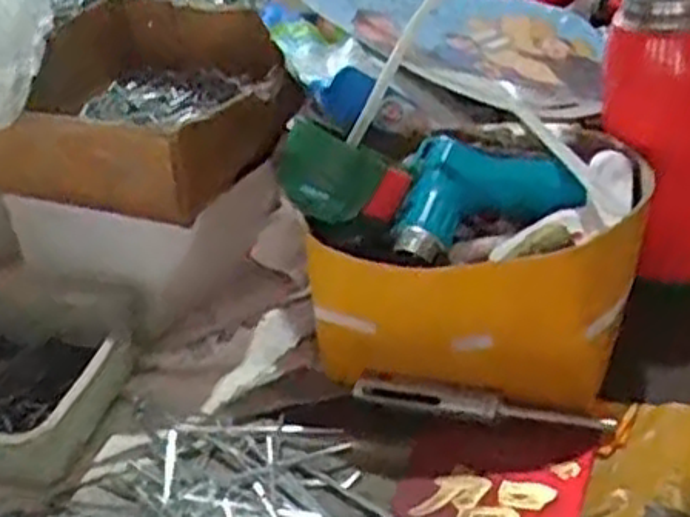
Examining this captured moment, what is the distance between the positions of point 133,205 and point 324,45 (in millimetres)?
152

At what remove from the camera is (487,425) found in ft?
1.648

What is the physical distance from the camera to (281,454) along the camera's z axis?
0.506 meters

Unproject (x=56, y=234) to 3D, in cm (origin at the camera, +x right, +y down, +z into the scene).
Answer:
(-19.4, -1.6, 64.5)

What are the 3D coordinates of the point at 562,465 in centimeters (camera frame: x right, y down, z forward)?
(10.6, 10.1, 47.3)

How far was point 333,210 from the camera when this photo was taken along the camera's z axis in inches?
19.63

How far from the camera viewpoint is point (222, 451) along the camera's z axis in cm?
51.1

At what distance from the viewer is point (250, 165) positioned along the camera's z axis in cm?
57.3

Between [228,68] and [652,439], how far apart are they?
38.2 centimetres

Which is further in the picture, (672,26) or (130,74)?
(130,74)

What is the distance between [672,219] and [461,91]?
0.147m

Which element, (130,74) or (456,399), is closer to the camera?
(456,399)

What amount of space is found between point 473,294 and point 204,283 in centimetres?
21.1

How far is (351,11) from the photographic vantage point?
0.647 meters

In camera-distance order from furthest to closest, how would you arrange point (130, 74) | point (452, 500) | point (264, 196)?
point (130, 74) → point (264, 196) → point (452, 500)

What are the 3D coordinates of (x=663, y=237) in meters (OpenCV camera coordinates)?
(0.189, -0.012, 0.575)

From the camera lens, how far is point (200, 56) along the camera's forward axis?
2.267 ft

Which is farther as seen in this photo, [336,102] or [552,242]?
[336,102]

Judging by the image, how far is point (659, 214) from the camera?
1.869 ft

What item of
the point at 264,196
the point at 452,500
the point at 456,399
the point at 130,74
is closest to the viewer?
the point at 452,500

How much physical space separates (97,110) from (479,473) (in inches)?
14.51

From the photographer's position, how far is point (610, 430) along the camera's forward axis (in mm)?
485

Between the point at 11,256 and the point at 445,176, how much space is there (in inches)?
13.24
